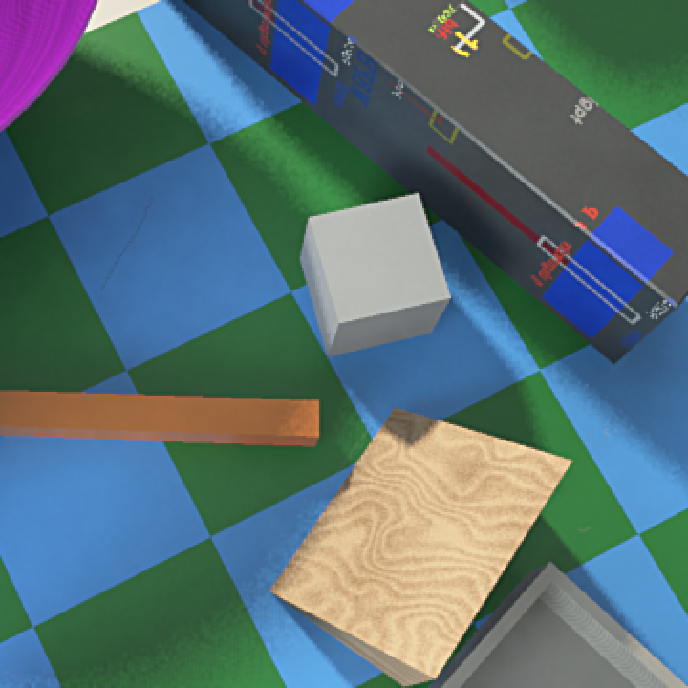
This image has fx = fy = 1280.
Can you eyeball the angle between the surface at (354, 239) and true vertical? Approx. 90 deg.
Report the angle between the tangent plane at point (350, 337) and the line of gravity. Approx. 0 deg.
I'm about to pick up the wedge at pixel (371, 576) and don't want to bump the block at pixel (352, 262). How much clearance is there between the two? Approx. 2.1 cm.
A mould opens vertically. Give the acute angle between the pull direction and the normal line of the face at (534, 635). Approx. 0 deg.
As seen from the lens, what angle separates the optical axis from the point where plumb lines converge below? Approx. 18 deg.
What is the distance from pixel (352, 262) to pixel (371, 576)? Approx. 9.0 cm.
